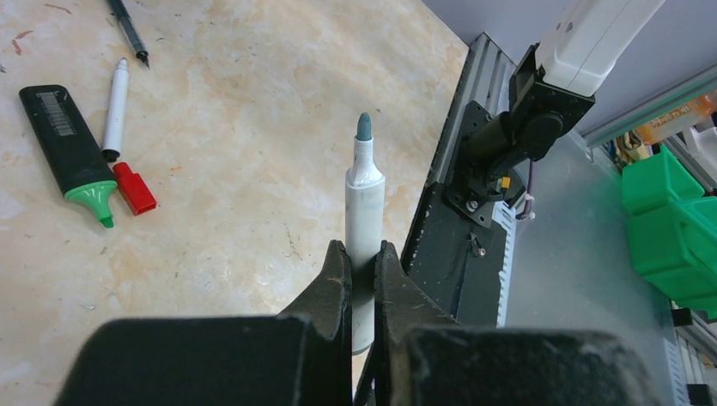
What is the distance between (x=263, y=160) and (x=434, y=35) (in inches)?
15.33

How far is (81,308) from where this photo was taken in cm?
20.6

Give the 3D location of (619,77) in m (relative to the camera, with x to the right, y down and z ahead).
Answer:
(0.455, -0.218, 0.631)

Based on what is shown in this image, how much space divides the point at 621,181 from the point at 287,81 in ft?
2.34

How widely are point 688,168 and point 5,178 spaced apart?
144.6cm

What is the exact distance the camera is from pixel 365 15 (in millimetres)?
477

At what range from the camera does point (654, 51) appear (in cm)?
58.8

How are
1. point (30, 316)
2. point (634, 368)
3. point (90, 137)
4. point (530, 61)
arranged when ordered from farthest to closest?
point (530, 61) → point (90, 137) → point (30, 316) → point (634, 368)

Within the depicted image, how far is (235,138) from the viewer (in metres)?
0.30

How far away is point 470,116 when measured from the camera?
498mm

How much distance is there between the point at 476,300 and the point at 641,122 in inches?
21.48

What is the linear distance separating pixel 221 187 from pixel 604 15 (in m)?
0.33

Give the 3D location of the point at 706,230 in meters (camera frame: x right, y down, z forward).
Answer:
(0.503, 0.040, 0.521)

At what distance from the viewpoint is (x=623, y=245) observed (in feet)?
2.04

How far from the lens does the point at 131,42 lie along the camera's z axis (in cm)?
27.9

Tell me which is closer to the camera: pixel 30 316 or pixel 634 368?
pixel 634 368

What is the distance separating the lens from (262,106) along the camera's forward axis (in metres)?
0.33

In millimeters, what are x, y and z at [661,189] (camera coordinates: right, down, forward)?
(527, -24, 628)

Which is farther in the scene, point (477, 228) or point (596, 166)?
point (596, 166)

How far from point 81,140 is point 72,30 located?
99 millimetres

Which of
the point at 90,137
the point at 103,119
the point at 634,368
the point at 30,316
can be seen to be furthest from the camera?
the point at 103,119

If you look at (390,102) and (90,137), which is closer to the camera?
(90,137)

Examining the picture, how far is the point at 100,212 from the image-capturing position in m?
0.22
